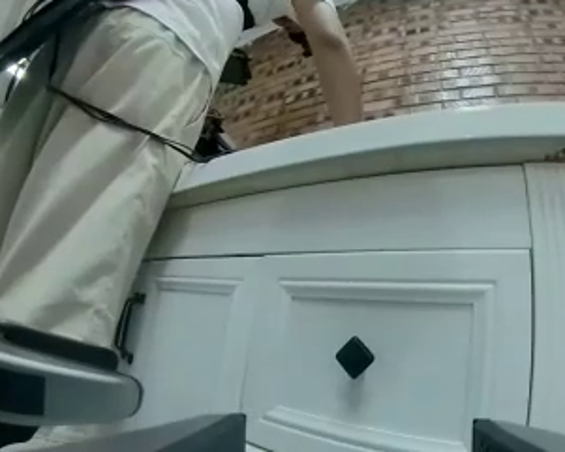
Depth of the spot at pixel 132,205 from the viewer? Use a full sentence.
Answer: From where the picture was taken, the spot at pixel 132,205 is about 16.0 in away.
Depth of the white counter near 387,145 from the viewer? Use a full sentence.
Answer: From where the picture was taken, the white counter near 387,145 is about 10.7 in away.
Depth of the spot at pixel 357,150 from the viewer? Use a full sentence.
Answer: From where the picture was taken, the spot at pixel 357,150 is about 11.4 in away.
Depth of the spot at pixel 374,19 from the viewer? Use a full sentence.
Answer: From where the picture was taken, the spot at pixel 374,19 is about 51.5 in away.
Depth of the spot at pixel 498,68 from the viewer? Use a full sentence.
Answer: From where the picture was taken, the spot at pixel 498,68 is about 30.4 in away.
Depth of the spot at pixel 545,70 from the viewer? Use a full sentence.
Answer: From where the picture was taken, the spot at pixel 545,70 is about 26.1 in away.
